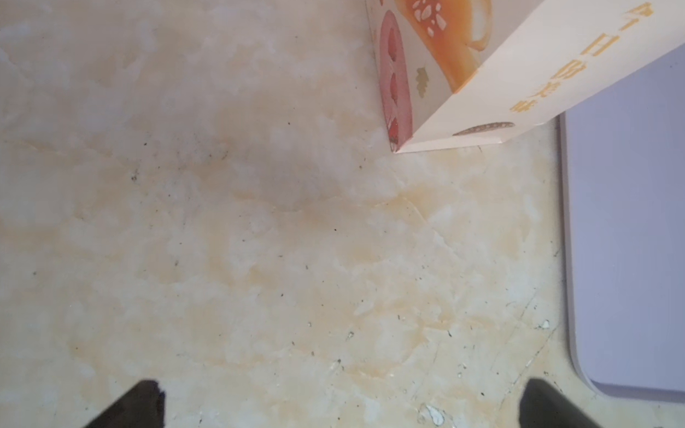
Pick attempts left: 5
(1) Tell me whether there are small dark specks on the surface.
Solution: Yes, small dark specks are scattered across the surface.
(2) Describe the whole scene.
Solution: A cream and tan marbled surface fills most of the view. A package printed with food pictures stands at the top, and a flat pale purple object with a rounded corner lies along the right side. Two dark, blurry gripper tips show at the bottom edge.
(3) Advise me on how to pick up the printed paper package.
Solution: Grip it gently by its sides so the thin paper or card isn't crushed.
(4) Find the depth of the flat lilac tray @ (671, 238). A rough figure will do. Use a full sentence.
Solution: The distance between the lens and the flat lilac tray @ (671, 238) is 36 cm.
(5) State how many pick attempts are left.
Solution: 5 pick attempts
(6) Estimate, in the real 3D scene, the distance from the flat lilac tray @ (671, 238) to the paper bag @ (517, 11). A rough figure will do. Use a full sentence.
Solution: A straight line from the flat lilac tray @ (671, 238) to the paper bag @ (517, 11) would be 32 cm long.
